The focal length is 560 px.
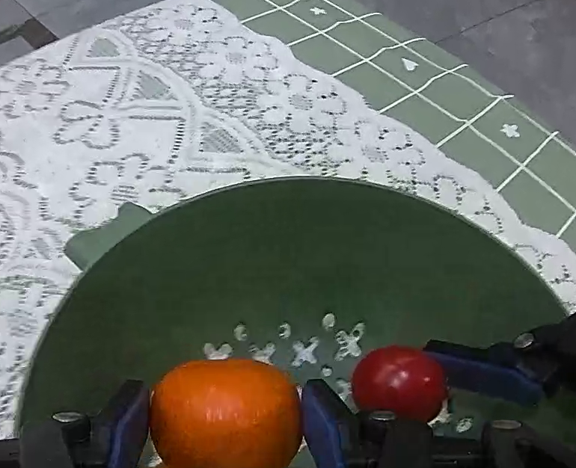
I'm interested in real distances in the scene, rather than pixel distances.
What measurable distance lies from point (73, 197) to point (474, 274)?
0.223 meters

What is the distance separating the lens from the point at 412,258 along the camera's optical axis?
0.233 meters

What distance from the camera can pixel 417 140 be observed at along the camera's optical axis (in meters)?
0.367

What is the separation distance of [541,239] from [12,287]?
1.020 feet

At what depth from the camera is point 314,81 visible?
0.398 metres

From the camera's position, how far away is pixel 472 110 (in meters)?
0.397

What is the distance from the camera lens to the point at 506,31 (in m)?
1.359

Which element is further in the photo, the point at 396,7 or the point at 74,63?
the point at 396,7

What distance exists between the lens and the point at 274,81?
39.5 centimetres

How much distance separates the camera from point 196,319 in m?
0.236

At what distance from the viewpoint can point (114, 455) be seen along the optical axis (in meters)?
0.101

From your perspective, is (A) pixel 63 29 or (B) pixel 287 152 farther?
(A) pixel 63 29

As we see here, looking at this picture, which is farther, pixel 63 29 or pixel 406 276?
pixel 63 29

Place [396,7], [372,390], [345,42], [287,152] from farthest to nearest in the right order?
[396,7], [345,42], [287,152], [372,390]

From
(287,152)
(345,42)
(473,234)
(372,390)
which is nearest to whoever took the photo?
(372,390)

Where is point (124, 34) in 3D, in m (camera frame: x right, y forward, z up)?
(-0.130, 0.421, 0.165)

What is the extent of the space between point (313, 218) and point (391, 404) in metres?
0.083

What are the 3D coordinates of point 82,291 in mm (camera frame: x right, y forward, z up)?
(-69, 179, -19)

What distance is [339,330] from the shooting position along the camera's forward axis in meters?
0.264

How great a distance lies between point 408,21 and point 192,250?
1.264 meters

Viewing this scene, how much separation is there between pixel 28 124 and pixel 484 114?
0.327 metres

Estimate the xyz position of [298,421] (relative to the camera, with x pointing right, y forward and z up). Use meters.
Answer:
(0.004, 0.144, -0.050)

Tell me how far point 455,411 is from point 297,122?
213 millimetres
